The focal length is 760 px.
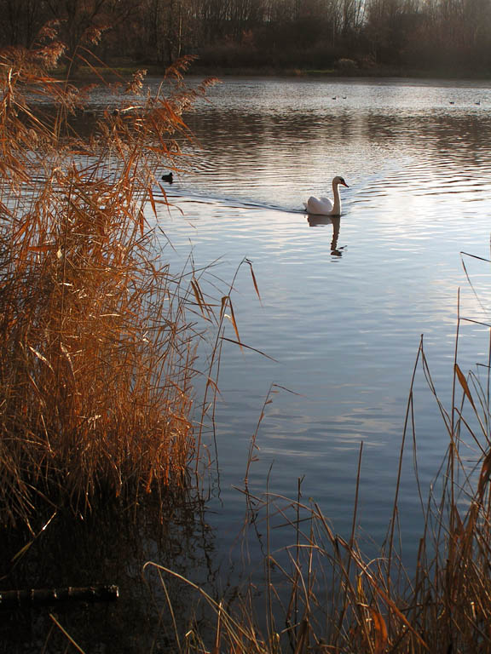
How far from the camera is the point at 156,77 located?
4262cm

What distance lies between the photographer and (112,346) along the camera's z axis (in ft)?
11.6

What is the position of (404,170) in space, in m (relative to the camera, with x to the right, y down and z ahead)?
(3.37, -3.32, 16.11)

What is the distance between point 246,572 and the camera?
3145 mm

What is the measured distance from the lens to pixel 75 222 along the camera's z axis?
352cm

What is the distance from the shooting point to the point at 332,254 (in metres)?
9.30

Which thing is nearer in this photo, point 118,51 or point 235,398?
point 235,398

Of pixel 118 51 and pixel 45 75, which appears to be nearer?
pixel 45 75

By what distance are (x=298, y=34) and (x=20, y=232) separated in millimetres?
65583

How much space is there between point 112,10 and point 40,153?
39989mm

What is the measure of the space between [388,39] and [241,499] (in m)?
63.9

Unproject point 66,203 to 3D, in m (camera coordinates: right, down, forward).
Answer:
(-0.88, -0.61, 3.73)

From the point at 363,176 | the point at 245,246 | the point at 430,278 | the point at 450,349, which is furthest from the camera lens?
the point at 363,176

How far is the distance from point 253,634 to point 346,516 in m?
1.66

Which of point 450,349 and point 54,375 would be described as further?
point 450,349

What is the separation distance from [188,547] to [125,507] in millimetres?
410

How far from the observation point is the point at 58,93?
12.4 feet

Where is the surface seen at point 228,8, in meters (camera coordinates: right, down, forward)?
(-1.52, -29.18, 69.62)

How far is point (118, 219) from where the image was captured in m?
3.70

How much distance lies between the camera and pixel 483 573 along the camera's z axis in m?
2.09

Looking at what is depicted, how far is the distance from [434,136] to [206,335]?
1810 cm

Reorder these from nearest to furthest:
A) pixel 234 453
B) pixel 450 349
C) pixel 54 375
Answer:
pixel 54 375 < pixel 234 453 < pixel 450 349

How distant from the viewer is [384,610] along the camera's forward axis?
2.69 meters
